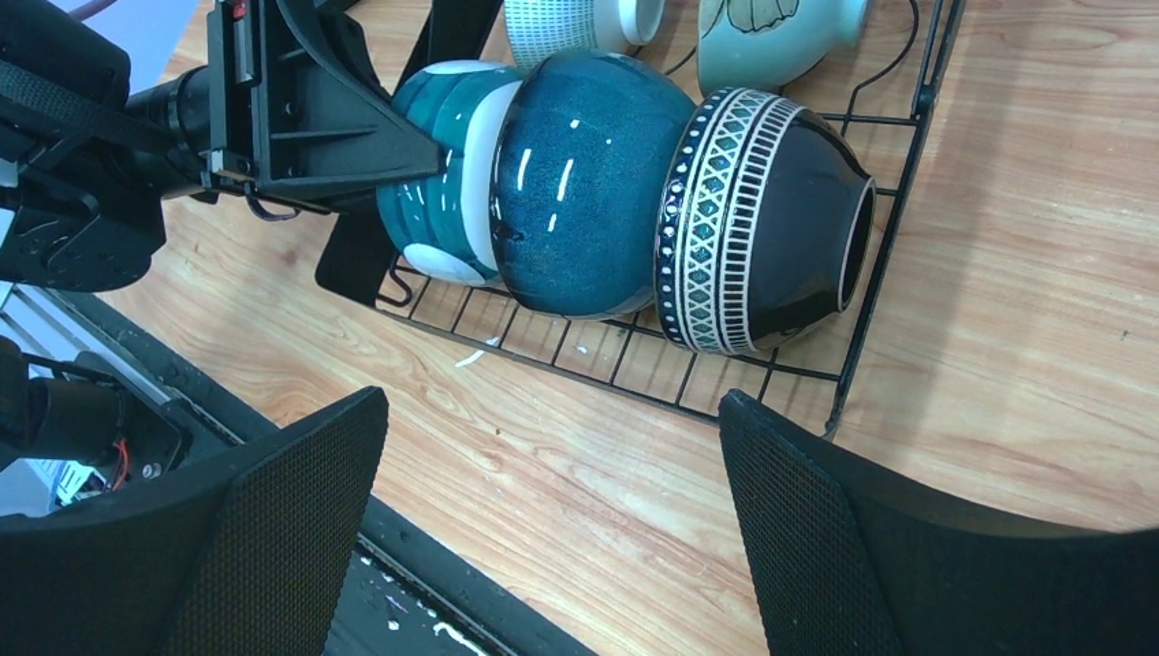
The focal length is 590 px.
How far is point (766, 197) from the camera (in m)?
0.199
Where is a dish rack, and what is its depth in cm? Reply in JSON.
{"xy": [614, 354], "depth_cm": 32.9}
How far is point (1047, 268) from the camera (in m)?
0.254
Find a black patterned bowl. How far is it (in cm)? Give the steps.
Pixel: (766, 211)
Opposite edges: (738, 352), (790, 102)
Size in the image = √((790 - 738)² + (352 - 102)²) = 255 px
True size ≈ 9.4 cm
Depth = focal length × true size / size in the image = 590 × 9.4 / 255 = 21.7 cm
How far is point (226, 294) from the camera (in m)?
0.495
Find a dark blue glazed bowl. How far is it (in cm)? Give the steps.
Pixel: (597, 115)
Opposite edges: (555, 313), (612, 54)
Size in the image = √((612 - 555)² + (313 - 54)²) = 265 px
True size ≈ 10.4 cm
Depth = focal length × true size / size in the image = 590 × 10.4 / 265 = 23.2 cm
